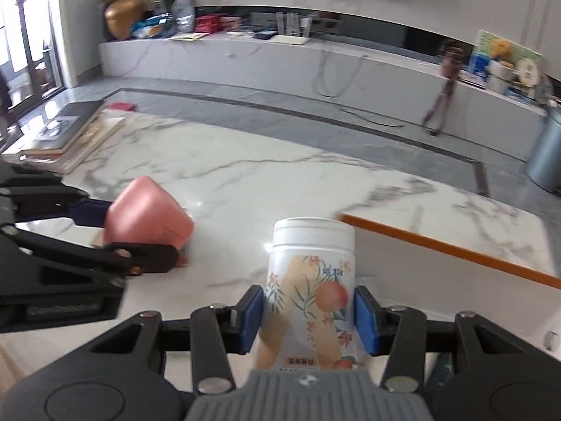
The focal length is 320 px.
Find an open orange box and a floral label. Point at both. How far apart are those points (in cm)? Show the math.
Open orange box: at (463, 253), depth ≈ 28.5 cm
Floral label: at (310, 281), depth ≈ 13.2 cm
Gap in the image plane ≈ 15.0 cm
Depth gap = 28.5 − 13.2 = 15.3 cm
Distance = √(gap in the image plane² + depth gap²) = √(15.0² + 15.3²) = 21.4 cm
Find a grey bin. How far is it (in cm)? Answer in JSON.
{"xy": [559, 153], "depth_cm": 119.0}
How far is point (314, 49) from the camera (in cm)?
154.3
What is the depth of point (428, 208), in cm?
50.4
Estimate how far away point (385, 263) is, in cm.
33.0
